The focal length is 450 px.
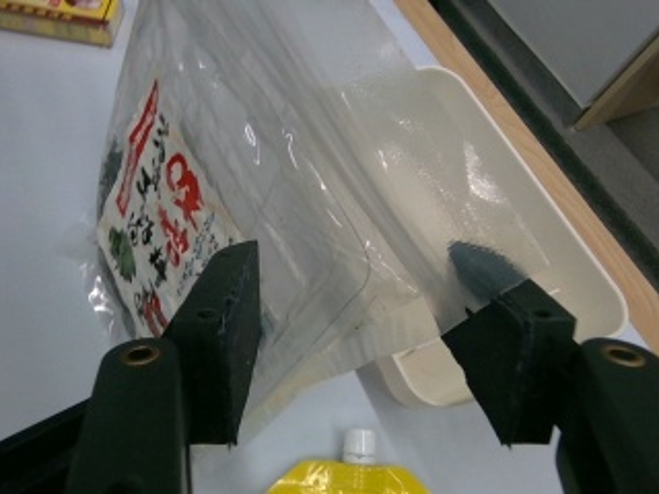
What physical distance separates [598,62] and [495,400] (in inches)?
61.41

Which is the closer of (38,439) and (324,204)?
(38,439)

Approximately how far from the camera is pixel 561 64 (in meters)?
1.420

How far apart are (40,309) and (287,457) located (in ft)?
0.631

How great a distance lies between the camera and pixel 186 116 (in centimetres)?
16.0

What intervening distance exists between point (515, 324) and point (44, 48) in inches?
18.95

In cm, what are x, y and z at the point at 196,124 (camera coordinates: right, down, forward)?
(-4.7, -4.3, 15.6)

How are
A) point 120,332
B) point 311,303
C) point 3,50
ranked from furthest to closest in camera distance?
point 3,50
point 120,332
point 311,303

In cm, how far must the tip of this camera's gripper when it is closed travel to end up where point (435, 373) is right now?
24.3

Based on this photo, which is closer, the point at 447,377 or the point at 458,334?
the point at 458,334

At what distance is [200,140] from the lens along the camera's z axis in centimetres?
15.6

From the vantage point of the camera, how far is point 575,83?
140.6cm

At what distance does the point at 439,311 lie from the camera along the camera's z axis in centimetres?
9.2

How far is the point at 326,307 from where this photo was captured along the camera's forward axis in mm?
106

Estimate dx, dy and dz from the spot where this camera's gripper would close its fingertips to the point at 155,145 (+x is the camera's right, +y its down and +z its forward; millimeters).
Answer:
(-76, -48, 67)

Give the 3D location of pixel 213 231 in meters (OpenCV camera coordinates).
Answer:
(-0.042, -0.006, 0.160)

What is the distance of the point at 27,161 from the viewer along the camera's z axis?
0.345m

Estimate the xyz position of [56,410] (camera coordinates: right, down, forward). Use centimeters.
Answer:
(-16.8, 10.1, 26.9)

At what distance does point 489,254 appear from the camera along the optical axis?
0.287 feet

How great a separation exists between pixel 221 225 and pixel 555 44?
5.205 ft

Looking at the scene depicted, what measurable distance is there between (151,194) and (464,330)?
14.7 centimetres

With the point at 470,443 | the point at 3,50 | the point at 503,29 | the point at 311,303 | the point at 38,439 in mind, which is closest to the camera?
the point at 38,439

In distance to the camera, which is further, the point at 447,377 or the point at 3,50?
the point at 3,50

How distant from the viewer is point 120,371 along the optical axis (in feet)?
0.205

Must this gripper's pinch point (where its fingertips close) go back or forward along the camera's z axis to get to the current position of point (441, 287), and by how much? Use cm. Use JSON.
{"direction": "back", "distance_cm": 2.2}

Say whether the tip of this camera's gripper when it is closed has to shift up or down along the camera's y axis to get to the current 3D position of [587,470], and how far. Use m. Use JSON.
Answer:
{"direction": "down", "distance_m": 0.025}

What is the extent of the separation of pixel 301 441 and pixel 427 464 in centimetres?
8.6
